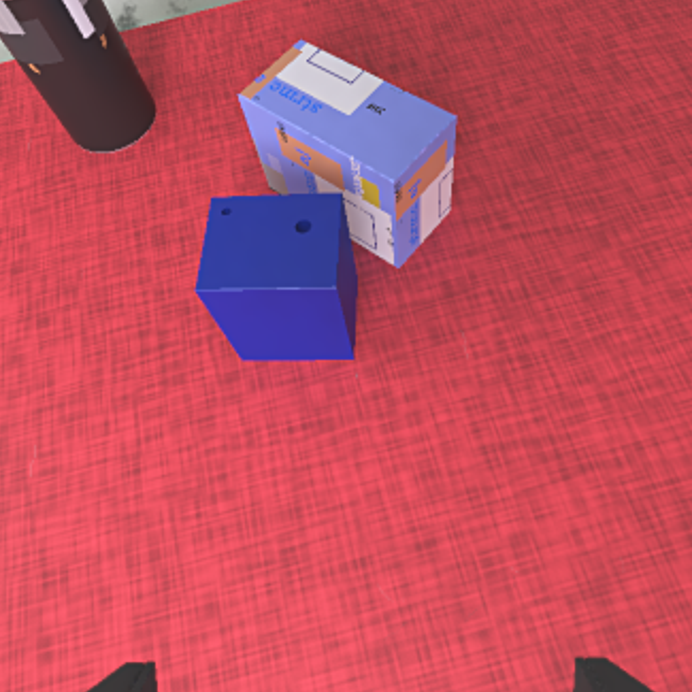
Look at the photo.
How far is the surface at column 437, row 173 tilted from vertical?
0°
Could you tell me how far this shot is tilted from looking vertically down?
27°
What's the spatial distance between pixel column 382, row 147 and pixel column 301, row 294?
9.2 centimetres
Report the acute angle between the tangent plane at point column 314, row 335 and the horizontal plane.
90°
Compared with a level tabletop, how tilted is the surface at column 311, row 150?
89°
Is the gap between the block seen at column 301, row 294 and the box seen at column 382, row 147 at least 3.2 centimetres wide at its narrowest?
no
